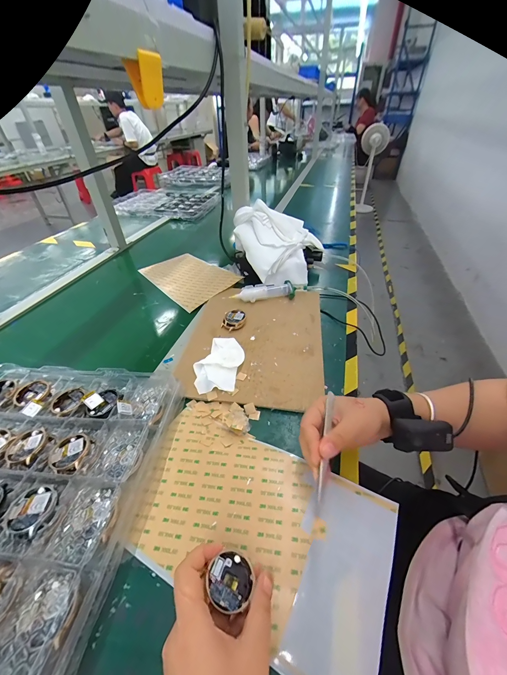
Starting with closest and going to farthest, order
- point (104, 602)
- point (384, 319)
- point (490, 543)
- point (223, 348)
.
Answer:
point (490, 543) < point (104, 602) < point (223, 348) < point (384, 319)

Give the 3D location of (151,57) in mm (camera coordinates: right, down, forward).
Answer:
(-131, -358, 343)

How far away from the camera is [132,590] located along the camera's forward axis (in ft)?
0.848

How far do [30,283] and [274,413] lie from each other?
2.459ft

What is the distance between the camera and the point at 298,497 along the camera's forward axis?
0.306 meters

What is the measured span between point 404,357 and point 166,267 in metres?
1.330

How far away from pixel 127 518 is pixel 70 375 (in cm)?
23.7

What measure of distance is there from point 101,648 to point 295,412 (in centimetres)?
30.1

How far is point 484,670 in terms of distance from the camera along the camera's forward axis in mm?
174

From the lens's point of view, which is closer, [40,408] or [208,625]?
[208,625]

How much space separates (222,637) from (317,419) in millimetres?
192

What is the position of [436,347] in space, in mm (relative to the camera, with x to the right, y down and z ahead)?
(1050, 60, 1539)

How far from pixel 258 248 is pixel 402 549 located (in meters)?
0.609

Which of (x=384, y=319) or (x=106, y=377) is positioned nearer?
(x=106, y=377)

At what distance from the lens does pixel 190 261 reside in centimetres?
81.6

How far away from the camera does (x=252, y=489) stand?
315 mm

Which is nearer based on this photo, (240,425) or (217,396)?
(240,425)

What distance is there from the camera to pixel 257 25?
1.833ft

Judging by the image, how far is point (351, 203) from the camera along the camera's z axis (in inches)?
49.57

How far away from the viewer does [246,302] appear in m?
0.596

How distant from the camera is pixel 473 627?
0.184 m

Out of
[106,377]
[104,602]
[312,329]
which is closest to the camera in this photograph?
[104,602]

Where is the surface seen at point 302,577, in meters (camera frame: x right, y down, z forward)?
(0.047, 0.234, 0.260)
